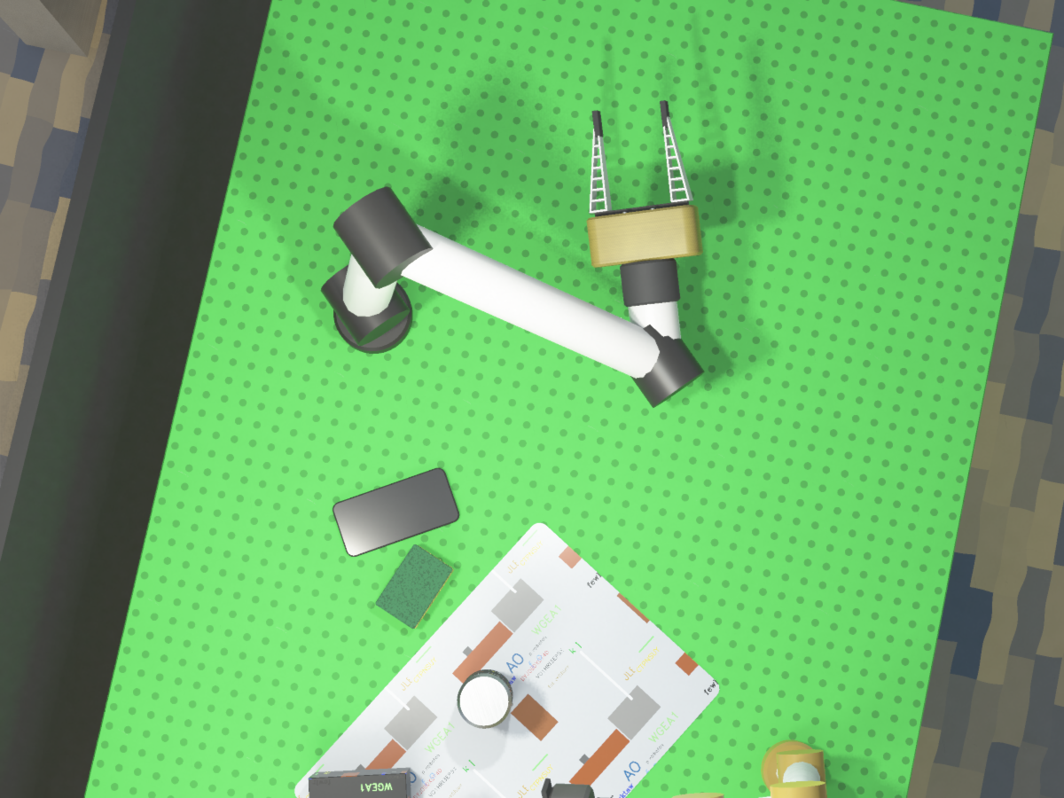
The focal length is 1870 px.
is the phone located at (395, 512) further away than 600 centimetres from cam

no

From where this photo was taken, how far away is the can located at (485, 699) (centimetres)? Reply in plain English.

From the lens, the can located at (485, 699) is about 225 centimetres away.

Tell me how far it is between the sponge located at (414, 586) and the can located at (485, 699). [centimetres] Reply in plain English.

Going straight from the sponge located at (414, 586) to the can located at (485, 699) covers 18 centimetres.

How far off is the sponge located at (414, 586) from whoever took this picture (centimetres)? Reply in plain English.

The distance from the camera to the sponge located at (414, 586) is 235 centimetres.

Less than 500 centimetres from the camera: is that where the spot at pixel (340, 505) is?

yes

